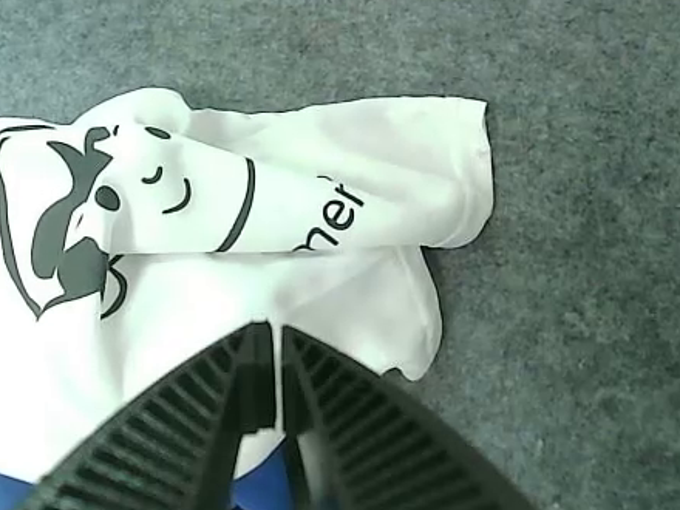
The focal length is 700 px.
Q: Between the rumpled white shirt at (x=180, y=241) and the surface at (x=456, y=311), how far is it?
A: 12.5 cm
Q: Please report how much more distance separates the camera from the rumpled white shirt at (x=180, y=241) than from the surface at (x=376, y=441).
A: 15.1 cm
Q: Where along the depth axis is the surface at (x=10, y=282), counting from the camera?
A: 26.1 cm
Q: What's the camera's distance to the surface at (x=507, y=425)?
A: 30.1 cm
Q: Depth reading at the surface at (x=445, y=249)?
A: 31.1 cm
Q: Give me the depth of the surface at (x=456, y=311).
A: 30.8 cm
